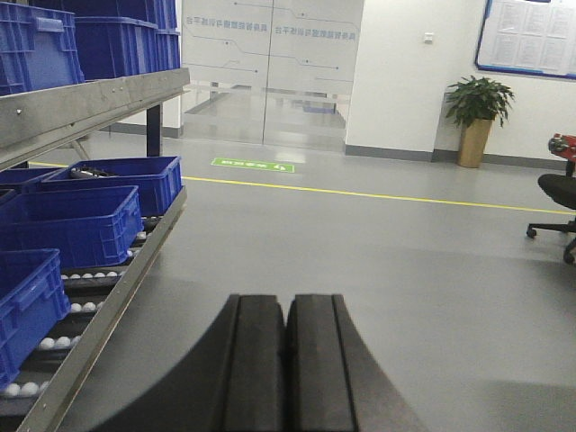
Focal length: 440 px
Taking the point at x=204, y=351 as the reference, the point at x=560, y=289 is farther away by 7.0 feet.
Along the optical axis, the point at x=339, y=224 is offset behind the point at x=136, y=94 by 5.2 feet.
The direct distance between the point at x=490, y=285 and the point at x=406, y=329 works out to 2.2 feet.
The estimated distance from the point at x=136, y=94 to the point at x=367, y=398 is 4.2 feet.
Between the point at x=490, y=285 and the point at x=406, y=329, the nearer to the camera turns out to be the point at x=406, y=329.
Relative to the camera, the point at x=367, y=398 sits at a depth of 0.3 feet.
